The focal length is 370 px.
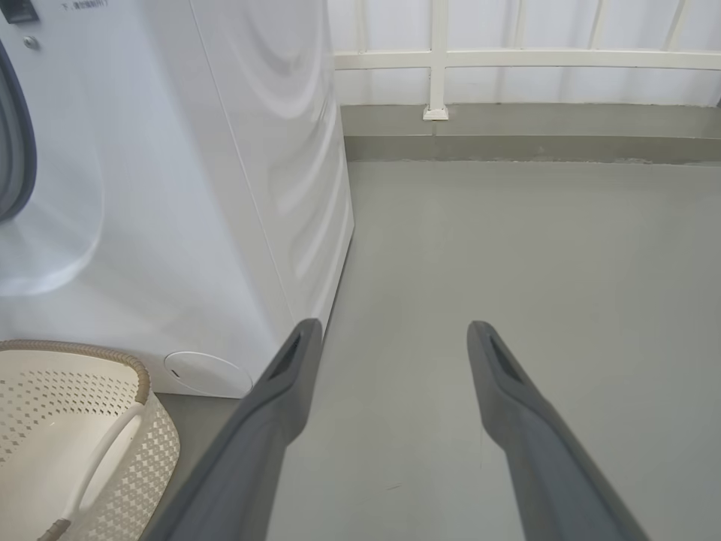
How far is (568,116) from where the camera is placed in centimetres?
87.3

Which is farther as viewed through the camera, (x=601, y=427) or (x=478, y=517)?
(x=601, y=427)

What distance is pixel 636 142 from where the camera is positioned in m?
0.775

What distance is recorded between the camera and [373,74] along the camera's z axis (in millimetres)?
947

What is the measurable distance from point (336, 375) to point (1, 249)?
15.13 inches

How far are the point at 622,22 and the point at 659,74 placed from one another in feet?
0.658

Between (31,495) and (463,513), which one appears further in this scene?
(31,495)

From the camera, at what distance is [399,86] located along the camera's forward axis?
955mm

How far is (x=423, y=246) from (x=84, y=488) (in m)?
0.555

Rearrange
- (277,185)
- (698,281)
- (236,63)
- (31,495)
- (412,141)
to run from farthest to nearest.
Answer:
1. (412,141)
2. (698,281)
3. (31,495)
4. (277,185)
5. (236,63)

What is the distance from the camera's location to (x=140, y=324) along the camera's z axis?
1.250 ft

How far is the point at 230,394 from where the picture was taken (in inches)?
18.34

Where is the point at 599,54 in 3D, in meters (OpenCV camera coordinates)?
(0.523, -0.473, 0.745)

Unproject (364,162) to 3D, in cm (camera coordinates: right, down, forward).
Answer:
(1.3, -27.0, 91.6)

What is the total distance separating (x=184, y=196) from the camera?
25.9cm

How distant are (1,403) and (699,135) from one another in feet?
4.378

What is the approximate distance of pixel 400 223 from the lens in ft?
2.407

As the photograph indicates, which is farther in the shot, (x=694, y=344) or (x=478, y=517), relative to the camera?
(x=694, y=344)

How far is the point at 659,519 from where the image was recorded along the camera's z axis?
32.8 centimetres

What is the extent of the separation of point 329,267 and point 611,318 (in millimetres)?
422

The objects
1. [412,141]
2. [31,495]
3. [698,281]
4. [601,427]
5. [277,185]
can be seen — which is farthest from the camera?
[412,141]

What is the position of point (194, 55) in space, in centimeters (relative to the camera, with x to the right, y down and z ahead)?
(-10.1, -13.1, 22.4)

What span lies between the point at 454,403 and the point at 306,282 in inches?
9.31
